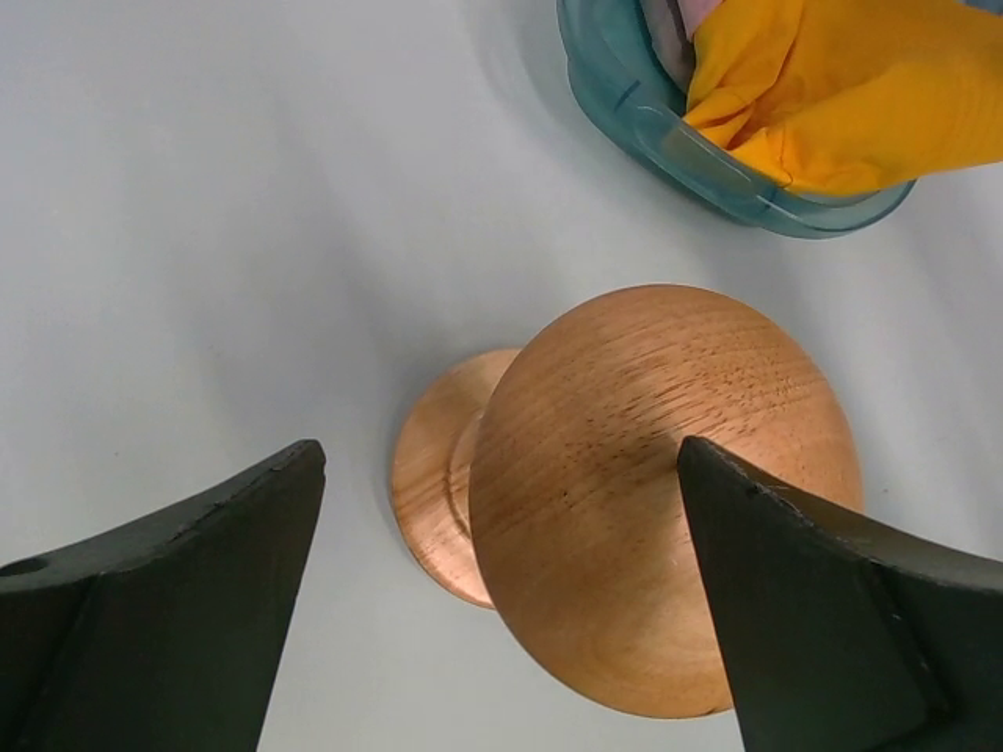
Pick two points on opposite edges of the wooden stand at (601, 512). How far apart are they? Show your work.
Real size ≈ 11.6 cm
Edge pixels: (518, 639), (739, 304)
Size in the image = √((739 − 518)² + (639 − 304)²) = 401 px
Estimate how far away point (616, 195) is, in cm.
41.4
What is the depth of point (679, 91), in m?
0.428
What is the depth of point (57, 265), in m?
0.335
